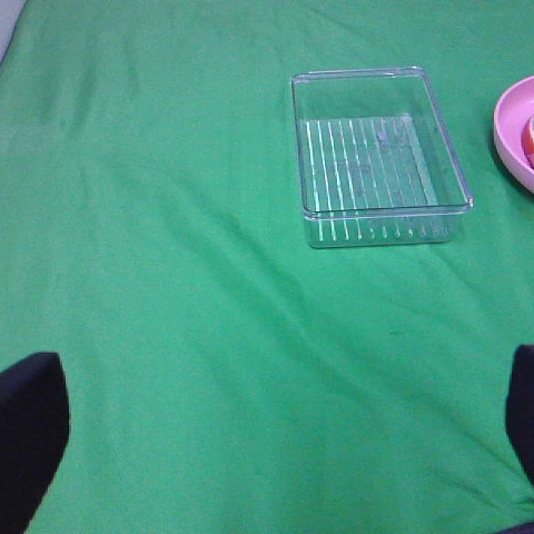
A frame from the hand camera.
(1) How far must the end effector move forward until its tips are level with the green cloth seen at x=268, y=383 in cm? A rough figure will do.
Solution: About 22 cm.
